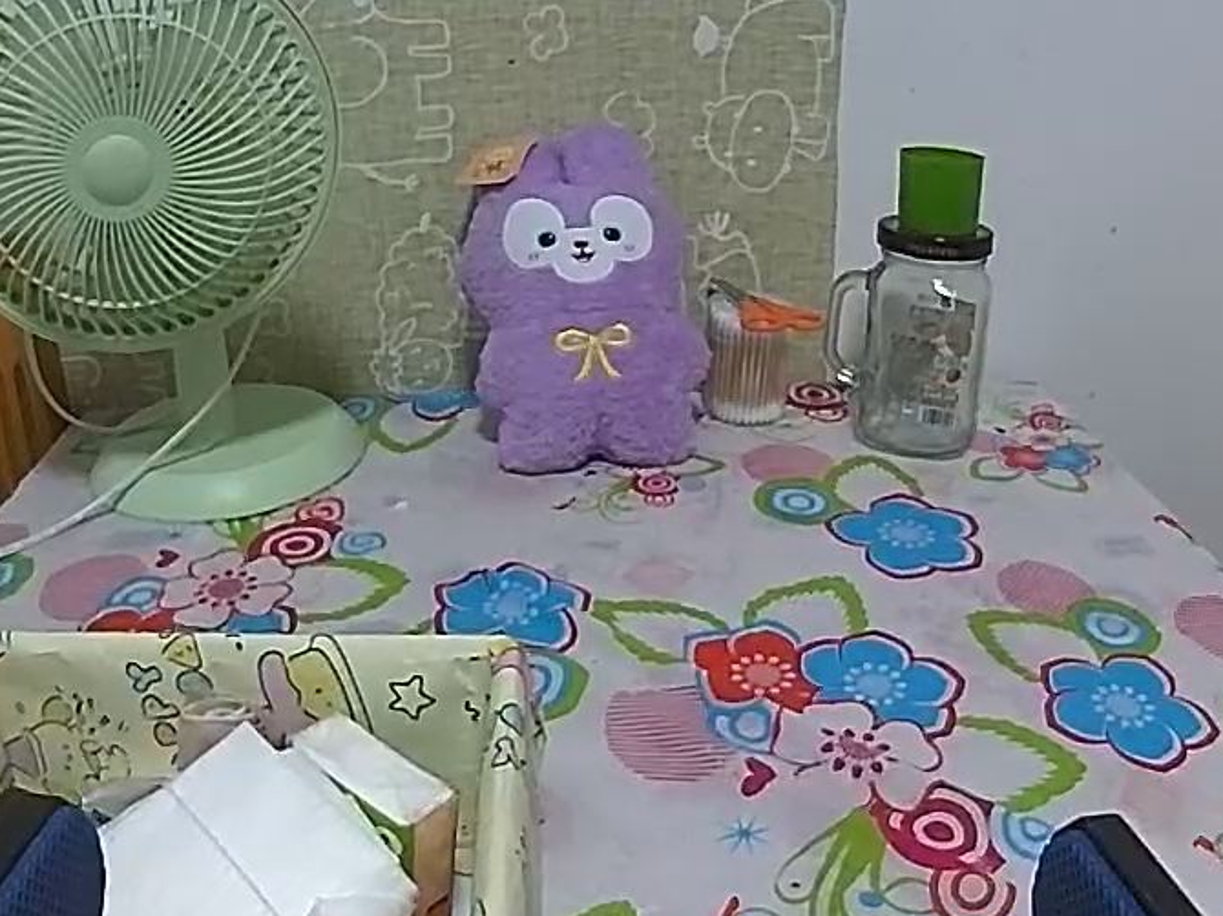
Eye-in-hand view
[request] After rotating the image 180 degrees, is the purple plush toy at [595, 358] on the left or right of the green fan at [128, 119]?
[reply] Left.
[request] Between the green fan at [128, 119] and the purple plush toy at [595, 358], which would min() with key set to pixel x return, the green fan at [128, 119] or the purple plush toy at [595, 358]?
[reply] The green fan.
